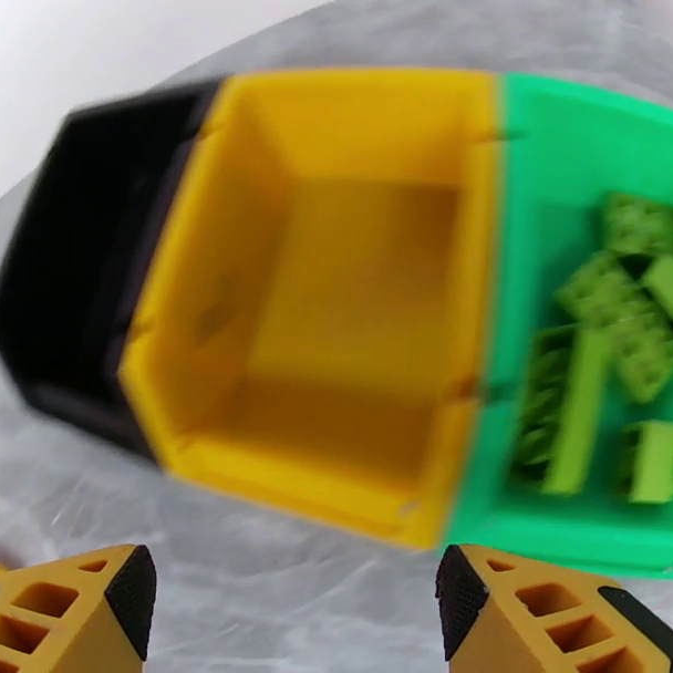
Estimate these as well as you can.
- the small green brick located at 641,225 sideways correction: right by 16cm
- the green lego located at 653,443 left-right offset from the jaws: right by 14cm
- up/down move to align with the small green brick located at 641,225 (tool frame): up by 6cm
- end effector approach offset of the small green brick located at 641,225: 11cm
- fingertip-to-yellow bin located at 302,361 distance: 14cm
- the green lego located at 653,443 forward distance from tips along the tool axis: 4cm
